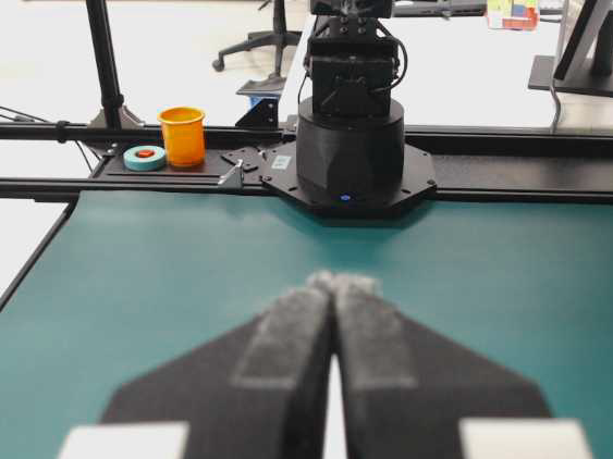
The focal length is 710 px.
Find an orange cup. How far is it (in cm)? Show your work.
Position in the image: (182, 135)
Opposite edges: (162, 138), (204, 138)
Size in the image = 204 − 162 = 42 px
True size ≈ 5.1 cm
Depth = focal length × true size / size in the image = 710 × 5.1 / 42 = 86.2 cm
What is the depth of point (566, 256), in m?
0.727
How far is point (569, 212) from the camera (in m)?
0.810
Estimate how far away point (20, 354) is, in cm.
57.9
